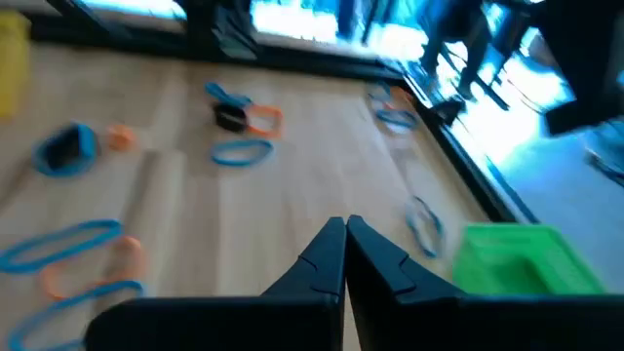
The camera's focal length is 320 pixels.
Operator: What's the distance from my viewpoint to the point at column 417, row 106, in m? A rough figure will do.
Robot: Depth: 0.55 metres.
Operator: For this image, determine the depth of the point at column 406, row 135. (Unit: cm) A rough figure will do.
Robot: About 49 centimetres.
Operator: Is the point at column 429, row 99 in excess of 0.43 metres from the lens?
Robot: yep
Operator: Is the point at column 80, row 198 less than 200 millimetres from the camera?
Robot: nope
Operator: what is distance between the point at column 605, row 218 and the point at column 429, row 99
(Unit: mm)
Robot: About 2090 millimetres, straight-line.
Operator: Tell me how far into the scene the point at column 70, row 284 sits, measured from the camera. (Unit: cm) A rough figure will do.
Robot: It's 24 centimetres away.
